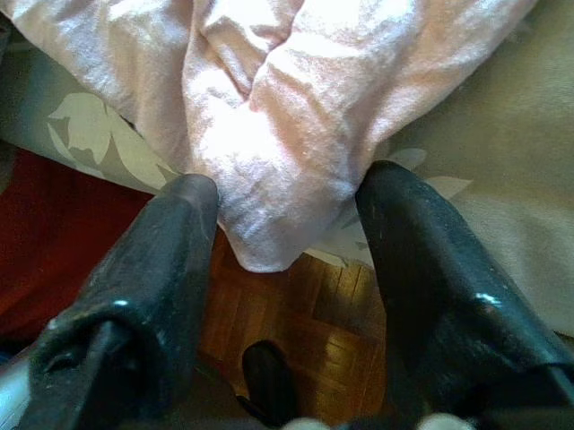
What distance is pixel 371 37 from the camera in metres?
0.074

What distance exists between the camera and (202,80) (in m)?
0.103

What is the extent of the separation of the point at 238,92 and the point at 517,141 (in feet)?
0.236

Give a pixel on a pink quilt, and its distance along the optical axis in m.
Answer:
[270,117], 0.093 m

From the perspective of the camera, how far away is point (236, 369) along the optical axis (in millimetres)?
618

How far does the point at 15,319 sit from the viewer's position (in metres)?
0.485

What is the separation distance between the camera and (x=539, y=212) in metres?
0.084

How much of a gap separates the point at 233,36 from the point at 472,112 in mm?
63

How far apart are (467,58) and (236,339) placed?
0.615 meters

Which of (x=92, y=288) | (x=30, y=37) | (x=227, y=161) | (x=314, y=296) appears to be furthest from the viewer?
(x=314, y=296)

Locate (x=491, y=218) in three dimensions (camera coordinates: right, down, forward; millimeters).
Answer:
(53, 2, 90)

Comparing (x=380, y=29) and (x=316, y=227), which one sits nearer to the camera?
(x=380, y=29)

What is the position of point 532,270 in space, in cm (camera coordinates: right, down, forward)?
(6.6, 1.6, 9.3)

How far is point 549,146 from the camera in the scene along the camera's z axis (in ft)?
0.248

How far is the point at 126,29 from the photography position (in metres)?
0.107

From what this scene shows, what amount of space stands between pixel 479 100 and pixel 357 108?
27 mm

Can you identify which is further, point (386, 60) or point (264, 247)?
point (264, 247)

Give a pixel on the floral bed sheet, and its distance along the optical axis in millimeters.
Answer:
(82, 125), 160 millimeters

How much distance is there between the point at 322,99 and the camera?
3.19 inches
